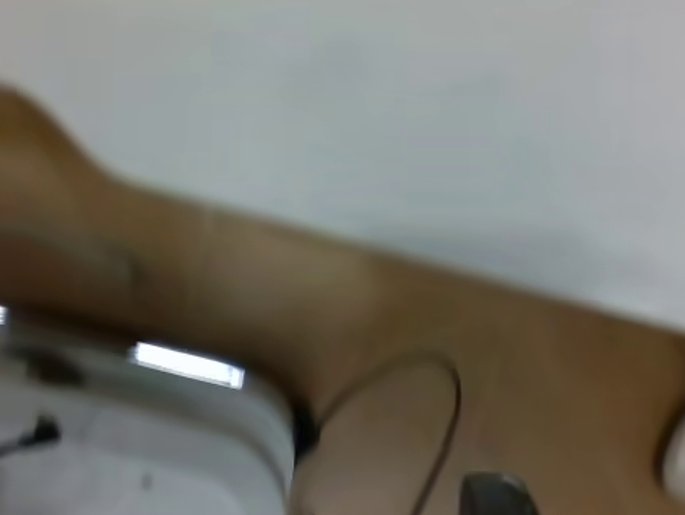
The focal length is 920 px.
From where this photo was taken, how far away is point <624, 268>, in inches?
16.0
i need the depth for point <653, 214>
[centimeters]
40.4
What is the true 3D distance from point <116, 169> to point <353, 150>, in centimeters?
10.2
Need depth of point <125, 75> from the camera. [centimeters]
39.2
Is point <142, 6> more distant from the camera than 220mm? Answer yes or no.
Yes
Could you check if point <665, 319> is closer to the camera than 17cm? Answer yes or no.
No
